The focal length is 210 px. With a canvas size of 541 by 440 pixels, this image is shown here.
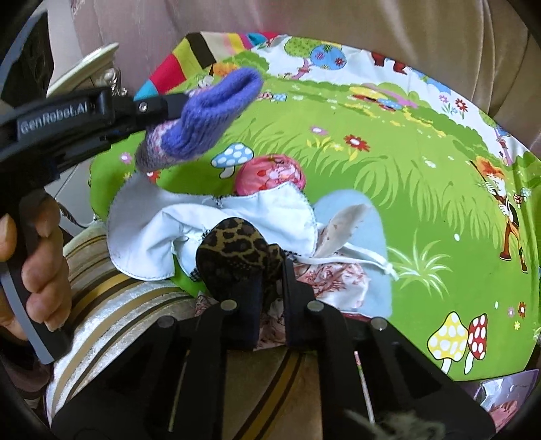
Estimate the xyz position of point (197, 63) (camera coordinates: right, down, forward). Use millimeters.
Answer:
(-151, -295, 322)

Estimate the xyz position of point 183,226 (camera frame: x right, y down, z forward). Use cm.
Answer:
(-7.2, 1.2, 15.6)

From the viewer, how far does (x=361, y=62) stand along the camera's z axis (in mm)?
409

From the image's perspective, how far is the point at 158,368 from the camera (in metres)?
0.04

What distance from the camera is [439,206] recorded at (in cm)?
20.5

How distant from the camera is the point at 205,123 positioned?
0.09 meters

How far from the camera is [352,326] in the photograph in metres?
0.07

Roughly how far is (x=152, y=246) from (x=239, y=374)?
0.11 m

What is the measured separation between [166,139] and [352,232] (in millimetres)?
122

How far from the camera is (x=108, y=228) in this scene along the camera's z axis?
0.12 metres

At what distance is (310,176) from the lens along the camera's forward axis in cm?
23.5

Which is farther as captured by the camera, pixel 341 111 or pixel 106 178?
pixel 341 111

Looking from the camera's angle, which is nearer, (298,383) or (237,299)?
(237,299)

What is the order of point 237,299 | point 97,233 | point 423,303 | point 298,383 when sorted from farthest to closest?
point 97,233 > point 423,303 > point 298,383 > point 237,299

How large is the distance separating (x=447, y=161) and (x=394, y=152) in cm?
11.7

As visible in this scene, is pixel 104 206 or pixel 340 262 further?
pixel 104 206

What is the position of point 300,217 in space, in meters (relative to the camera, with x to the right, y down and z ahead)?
(0.019, 0.005, 0.142)

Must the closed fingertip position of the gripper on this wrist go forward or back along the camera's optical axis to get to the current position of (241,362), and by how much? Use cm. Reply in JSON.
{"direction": "back", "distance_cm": 2.0}

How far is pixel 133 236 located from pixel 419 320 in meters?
0.26

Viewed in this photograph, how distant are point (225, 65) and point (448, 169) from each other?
480 mm

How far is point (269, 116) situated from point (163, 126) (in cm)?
23.1

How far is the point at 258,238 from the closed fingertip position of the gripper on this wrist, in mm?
28

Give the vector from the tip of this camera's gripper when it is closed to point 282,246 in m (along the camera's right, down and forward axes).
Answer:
(0.005, -0.013, 0.008)

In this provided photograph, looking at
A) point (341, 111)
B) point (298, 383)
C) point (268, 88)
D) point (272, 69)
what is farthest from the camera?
point (272, 69)

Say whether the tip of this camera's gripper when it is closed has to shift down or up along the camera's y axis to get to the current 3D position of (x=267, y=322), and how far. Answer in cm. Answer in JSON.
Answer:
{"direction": "down", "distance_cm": 4.1}

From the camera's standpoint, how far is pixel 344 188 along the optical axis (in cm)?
22.4

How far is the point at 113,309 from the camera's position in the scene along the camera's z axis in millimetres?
105
